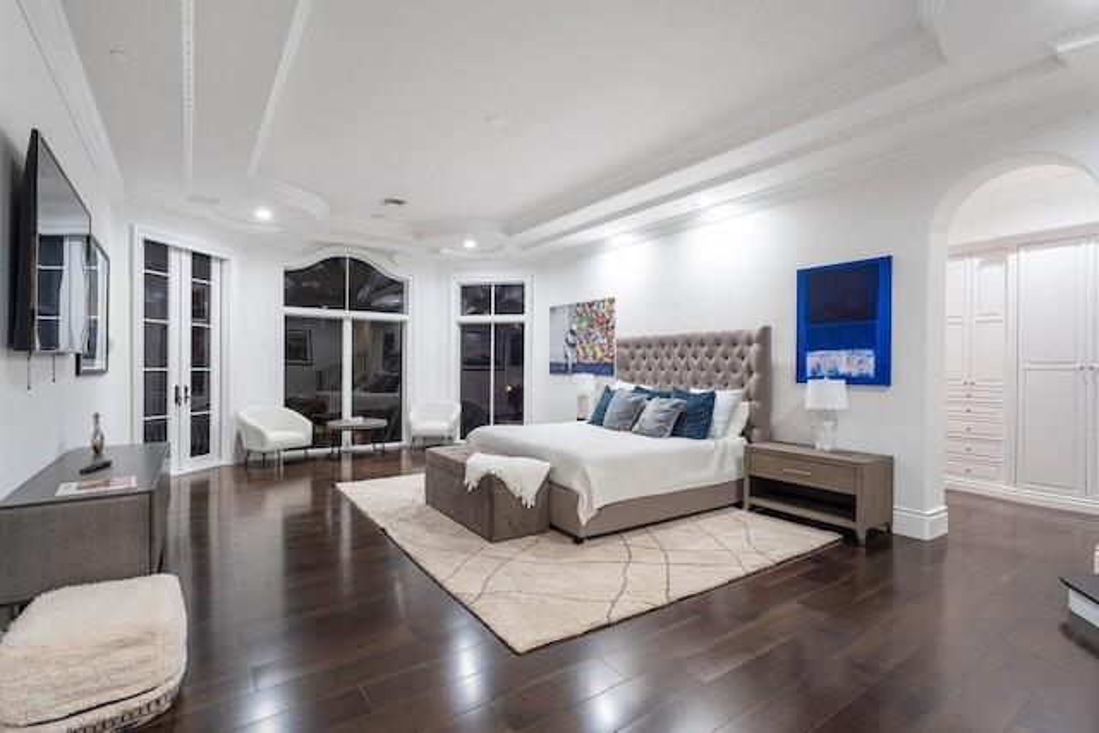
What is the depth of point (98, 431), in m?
3.23
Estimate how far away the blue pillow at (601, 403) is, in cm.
549.2
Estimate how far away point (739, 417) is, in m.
4.66
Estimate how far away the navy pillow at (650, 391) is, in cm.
522.7
